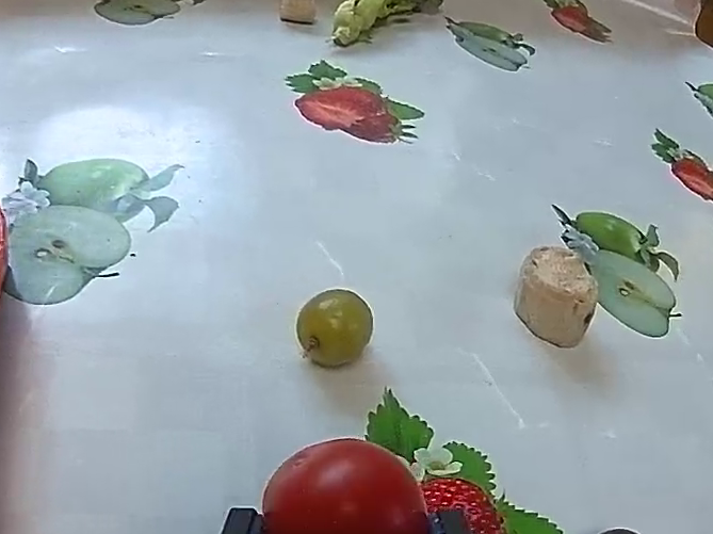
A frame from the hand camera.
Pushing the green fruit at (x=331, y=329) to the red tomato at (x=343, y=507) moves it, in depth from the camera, closer
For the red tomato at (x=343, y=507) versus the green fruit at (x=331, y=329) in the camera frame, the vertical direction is down.
